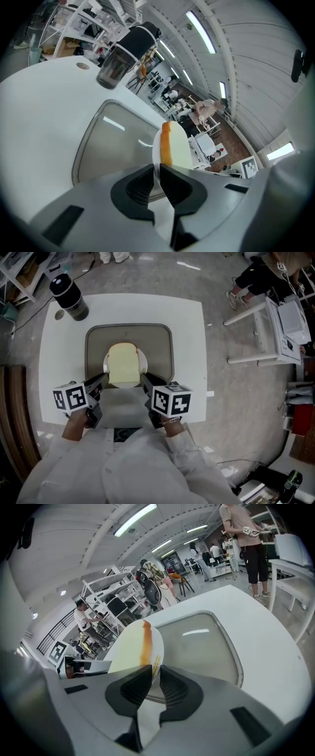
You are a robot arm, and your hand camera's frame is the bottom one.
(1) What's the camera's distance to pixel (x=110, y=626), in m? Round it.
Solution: approximately 2.04m
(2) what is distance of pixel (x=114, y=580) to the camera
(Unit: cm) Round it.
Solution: approximately 228cm
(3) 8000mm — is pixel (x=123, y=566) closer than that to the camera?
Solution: yes
